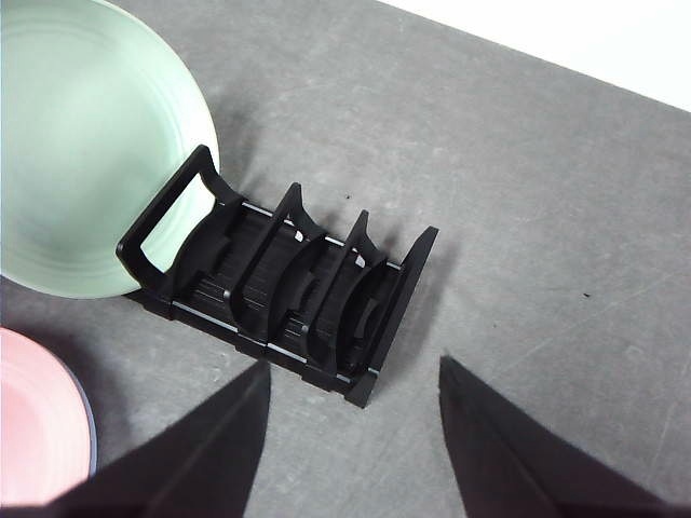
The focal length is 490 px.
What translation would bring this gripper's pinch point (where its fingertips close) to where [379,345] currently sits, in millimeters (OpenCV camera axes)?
(14, 24, 173)

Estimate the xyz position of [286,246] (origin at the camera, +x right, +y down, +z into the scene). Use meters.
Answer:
(-0.056, -0.009, 0.403)

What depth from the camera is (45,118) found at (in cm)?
32.2

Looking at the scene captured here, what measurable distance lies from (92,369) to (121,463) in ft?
1.035

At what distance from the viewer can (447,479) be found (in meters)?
0.335

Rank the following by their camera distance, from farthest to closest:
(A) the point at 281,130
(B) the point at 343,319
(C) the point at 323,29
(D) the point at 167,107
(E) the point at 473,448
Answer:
(C) the point at 323,29, (A) the point at 281,130, (D) the point at 167,107, (B) the point at 343,319, (E) the point at 473,448

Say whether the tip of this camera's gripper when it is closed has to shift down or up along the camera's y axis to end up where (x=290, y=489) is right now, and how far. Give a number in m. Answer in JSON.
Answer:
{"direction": "down", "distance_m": 0.124}

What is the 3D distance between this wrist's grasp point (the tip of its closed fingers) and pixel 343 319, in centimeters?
23.7

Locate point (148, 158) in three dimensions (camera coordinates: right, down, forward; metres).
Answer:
(-0.162, -0.079, 0.385)

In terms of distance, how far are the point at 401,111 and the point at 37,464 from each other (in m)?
0.428

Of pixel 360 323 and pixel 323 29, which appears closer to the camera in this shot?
pixel 360 323

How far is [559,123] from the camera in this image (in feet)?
1.708

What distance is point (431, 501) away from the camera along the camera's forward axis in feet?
1.074

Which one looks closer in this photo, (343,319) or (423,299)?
(343,319)

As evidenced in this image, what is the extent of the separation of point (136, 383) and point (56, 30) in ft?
0.788

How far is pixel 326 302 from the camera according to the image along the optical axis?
0.371 m

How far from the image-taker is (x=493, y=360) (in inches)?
14.97

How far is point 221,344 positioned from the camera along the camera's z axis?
36.7 cm

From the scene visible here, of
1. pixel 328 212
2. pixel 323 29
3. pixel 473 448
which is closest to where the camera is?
pixel 473 448

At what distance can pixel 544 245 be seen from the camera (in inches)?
17.30

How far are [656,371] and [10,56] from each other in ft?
1.662

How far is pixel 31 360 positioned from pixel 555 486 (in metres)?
0.354

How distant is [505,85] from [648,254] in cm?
23.3

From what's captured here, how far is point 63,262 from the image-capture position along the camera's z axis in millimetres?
325

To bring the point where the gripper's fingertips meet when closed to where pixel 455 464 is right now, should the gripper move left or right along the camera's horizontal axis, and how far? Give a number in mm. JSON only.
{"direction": "right", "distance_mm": 21}

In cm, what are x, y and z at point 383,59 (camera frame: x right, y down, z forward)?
(3.3, -22.1, 54.6)

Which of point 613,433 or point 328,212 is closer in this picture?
point 613,433
